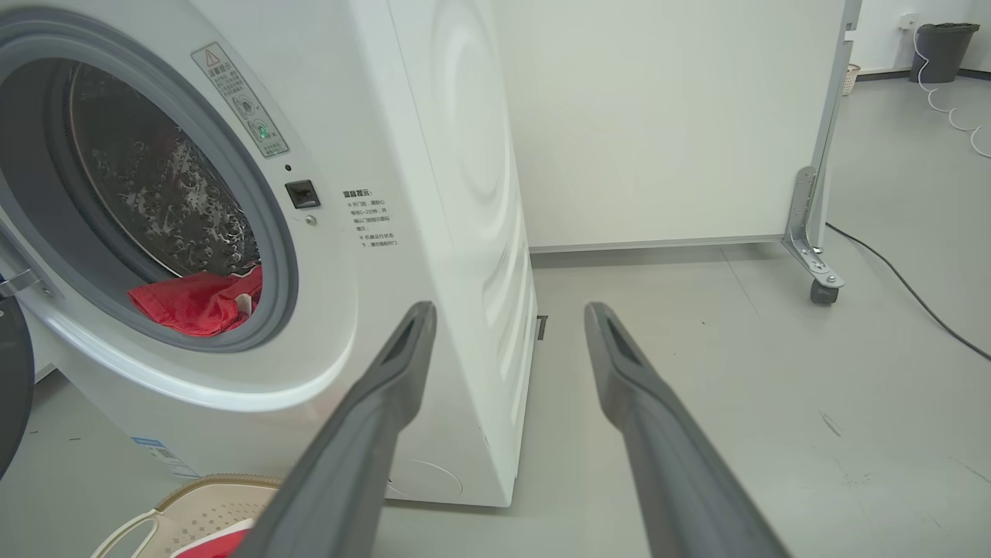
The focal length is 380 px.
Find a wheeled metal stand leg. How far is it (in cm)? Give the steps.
Location: (827, 284)
Edge pixels: (794, 187), (823, 304)
Size in the image = sqrt((823 - 794)^2 + (304 - 187)^2) = 121 px
True size: about 23.3 cm
Distance from the camera = focal length * true size / size in the image = 380 * 23.3 / 121 = 73.2 cm
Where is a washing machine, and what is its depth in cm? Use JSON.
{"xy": [238, 134], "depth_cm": 25.9}
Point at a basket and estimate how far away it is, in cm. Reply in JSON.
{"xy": [225, 498], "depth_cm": 44.7}
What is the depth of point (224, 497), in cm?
44.6
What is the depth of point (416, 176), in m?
0.26
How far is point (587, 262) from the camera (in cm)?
94.8
